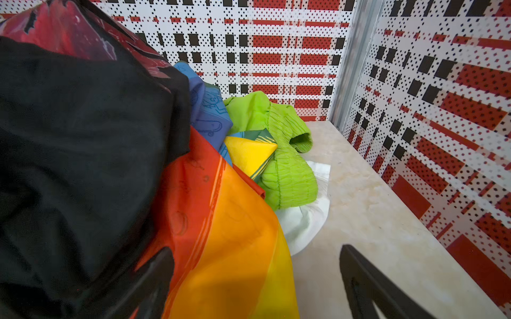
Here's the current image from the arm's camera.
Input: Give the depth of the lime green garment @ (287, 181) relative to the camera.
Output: About 0.201 m.
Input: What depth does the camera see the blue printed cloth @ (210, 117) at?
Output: Maybe 0.190 m.
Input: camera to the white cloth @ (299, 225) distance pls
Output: The depth is 0.213 m.
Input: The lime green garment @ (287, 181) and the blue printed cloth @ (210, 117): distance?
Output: Looks like 0.106 m.
